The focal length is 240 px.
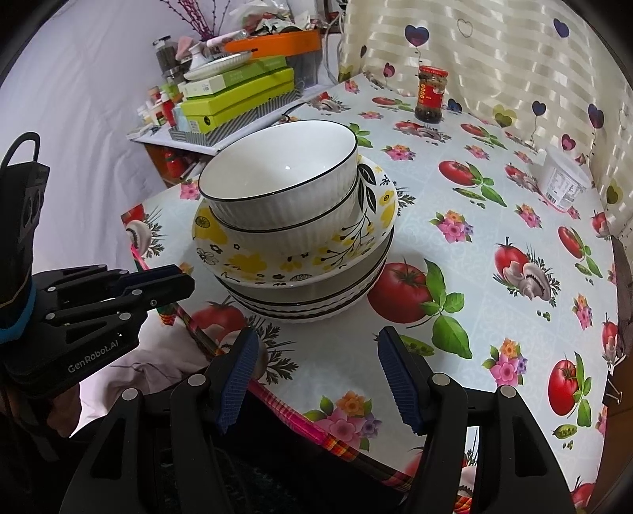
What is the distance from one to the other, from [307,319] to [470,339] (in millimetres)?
158

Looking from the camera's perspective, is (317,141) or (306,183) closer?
(306,183)

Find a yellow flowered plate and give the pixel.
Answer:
[277,261]

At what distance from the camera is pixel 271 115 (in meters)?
0.524

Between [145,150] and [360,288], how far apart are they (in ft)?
3.824

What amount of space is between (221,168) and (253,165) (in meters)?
0.028

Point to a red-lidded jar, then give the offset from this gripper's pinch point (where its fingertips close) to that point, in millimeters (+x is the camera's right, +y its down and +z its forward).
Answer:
[431,95], offset (247, -408, 252)

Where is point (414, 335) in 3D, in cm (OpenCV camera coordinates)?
(9.0, 6.2, 20.6)

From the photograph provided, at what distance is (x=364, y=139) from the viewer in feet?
1.300

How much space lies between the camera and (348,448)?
153mm

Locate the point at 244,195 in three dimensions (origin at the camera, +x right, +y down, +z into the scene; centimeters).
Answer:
(-5.7, -5.9, 18.4)

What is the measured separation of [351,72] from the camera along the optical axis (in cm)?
51.4

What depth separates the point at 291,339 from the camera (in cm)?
21.5

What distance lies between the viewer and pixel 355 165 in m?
0.146

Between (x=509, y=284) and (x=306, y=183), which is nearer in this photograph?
(x=306, y=183)

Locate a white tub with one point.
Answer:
(562, 182)

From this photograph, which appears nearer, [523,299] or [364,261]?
[364,261]

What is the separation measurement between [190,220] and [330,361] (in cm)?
28.1

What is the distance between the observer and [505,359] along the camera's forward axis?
0.577 ft

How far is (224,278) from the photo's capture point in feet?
0.507
